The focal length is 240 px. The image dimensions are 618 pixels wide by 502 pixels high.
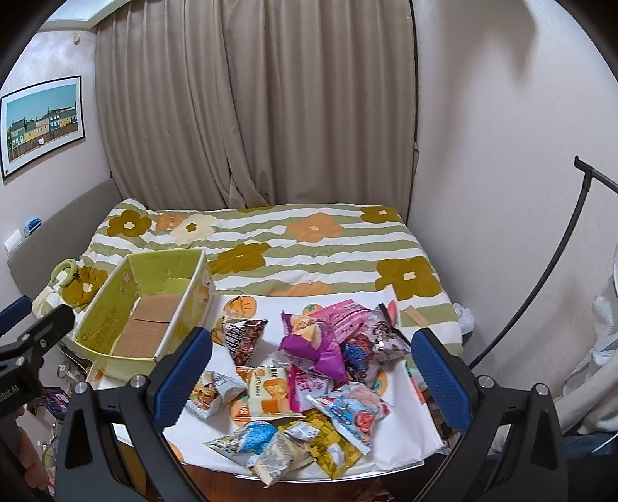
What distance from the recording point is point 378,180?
142.4 cm

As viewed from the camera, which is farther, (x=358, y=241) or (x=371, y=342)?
(x=358, y=241)

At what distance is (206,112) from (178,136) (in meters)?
0.26

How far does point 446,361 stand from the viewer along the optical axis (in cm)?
8.3

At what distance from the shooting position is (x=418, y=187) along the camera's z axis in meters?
1.29

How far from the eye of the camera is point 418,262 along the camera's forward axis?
0.91 metres

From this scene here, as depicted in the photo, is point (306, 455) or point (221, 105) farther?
point (221, 105)

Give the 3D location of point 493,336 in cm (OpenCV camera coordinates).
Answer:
(65.7, 26.4, 62.6)

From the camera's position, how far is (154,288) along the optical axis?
54.8 centimetres

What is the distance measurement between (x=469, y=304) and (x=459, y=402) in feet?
3.16

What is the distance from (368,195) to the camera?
4.930 feet

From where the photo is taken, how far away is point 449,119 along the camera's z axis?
807 millimetres

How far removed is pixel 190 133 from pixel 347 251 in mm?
1232

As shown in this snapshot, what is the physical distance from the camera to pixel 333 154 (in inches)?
53.87

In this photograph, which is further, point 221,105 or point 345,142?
point 345,142

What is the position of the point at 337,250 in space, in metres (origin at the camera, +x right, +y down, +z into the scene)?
(0.120, -0.054, 1.031)

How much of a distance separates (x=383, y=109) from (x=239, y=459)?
154.8cm

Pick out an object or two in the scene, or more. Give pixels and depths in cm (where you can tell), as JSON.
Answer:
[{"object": "purple bag", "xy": [313, 342], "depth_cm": 32.5}, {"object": "striped flower quilt", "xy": [309, 247], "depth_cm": 105.9}, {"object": "orange cracker bag", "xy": [269, 392], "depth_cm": 30.9}, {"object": "black curved stand", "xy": [553, 262]}]
